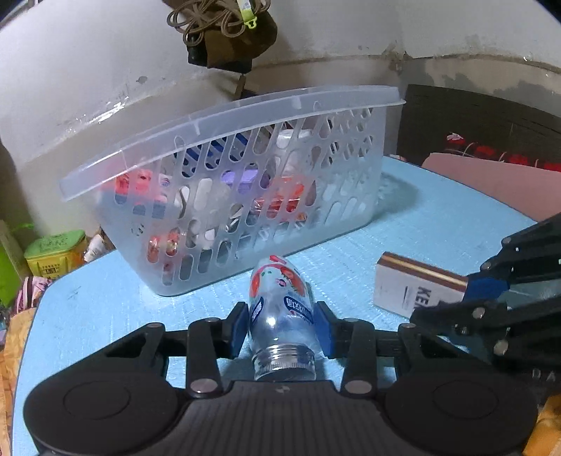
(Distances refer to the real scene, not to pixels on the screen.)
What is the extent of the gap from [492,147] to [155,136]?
102.1 cm

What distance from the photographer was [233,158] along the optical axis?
155 millimetres

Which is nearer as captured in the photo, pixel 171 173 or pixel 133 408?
pixel 133 408

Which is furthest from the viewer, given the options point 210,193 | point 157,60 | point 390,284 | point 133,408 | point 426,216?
point 157,60

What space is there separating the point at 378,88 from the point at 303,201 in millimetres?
108

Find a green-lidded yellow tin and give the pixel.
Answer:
(54,256)

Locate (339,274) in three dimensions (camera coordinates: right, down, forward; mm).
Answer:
(46, 20, 196)

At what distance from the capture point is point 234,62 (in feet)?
2.002

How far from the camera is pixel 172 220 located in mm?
167

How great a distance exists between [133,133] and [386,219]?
869 millimetres

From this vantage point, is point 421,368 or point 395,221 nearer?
point 421,368

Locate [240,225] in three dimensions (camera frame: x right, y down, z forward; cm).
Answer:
(-2.8, -1.7, 19.1)

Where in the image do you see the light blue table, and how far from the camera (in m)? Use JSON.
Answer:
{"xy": [438, 225], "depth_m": 0.224}

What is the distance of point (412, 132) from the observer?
100.7 cm

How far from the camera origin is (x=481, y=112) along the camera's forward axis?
659 millimetres

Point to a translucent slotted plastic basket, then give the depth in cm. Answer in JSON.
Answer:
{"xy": [224, 119], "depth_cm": 13.5}

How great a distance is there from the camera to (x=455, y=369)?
57 mm

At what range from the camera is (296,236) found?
21.7 centimetres

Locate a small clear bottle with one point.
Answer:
(282, 316)

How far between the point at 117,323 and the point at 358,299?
199mm

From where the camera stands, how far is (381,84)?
3.143ft
